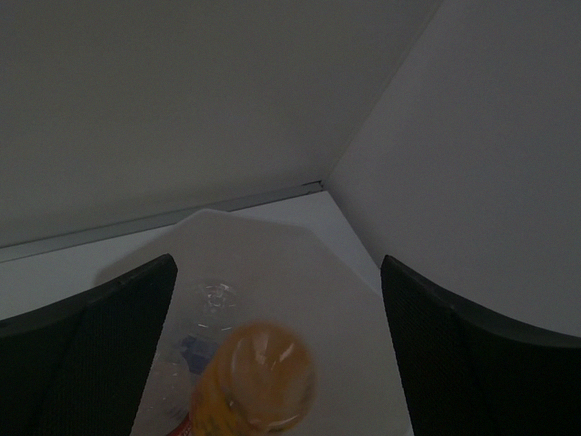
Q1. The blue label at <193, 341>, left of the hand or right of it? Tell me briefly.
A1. The blue label at <193, 341> is positioned to the gripper's left.

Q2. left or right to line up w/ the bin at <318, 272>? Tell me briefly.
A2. Measured against the claw, the bin at <318, 272> lies right.

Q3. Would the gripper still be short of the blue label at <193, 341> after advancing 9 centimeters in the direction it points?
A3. no

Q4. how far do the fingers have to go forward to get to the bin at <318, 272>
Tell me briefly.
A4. The approach-axis offset between the TCP and the bin at <318, 272> is 7.8 centimeters.

